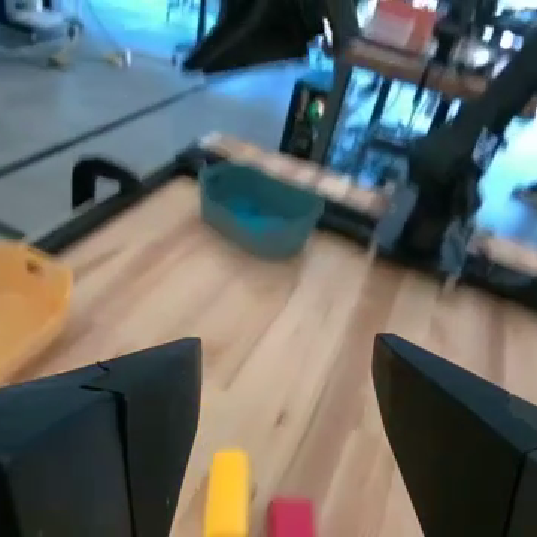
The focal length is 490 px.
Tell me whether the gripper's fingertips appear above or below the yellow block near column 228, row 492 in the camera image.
Above.
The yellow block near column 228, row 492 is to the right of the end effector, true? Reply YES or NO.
NO
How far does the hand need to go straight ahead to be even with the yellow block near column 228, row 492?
Approximately 0.163 m.
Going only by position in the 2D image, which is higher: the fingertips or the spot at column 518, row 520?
The fingertips.
